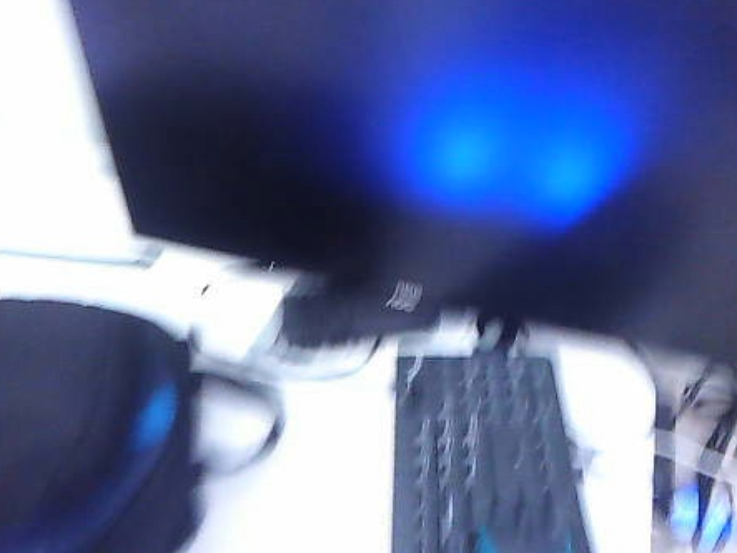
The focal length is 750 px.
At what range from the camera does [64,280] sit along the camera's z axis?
79.4 cm

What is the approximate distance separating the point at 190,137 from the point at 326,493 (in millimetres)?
297

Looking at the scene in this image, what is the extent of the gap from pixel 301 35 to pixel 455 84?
0.345 feet

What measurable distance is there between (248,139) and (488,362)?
28.1 centimetres

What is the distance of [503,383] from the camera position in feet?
2.110

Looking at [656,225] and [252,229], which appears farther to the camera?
[252,229]

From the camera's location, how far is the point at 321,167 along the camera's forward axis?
557 millimetres

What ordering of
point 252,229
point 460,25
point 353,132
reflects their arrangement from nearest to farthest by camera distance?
point 460,25
point 353,132
point 252,229

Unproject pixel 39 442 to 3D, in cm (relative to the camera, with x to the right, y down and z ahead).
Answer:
(-23.2, 11.7, 54.1)

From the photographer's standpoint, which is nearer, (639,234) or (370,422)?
(639,234)

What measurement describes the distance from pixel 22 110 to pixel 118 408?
14.97 inches

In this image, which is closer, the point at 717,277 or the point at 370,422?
the point at 717,277

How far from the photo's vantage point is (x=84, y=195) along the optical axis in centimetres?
83.1

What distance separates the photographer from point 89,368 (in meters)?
0.601

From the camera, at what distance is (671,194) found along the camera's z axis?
471mm

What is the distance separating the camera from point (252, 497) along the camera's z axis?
23.46 inches

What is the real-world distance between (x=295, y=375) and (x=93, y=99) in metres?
0.286

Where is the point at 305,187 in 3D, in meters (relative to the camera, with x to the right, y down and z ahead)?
(-0.048, -0.068, 0.576)

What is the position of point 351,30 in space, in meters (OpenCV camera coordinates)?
(-0.010, -0.154, 0.479)

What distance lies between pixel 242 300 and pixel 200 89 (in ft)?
0.868

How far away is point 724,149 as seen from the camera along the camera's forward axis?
0.441 metres

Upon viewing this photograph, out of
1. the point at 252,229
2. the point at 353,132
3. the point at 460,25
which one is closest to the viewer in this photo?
the point at 460,25

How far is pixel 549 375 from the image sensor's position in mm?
649
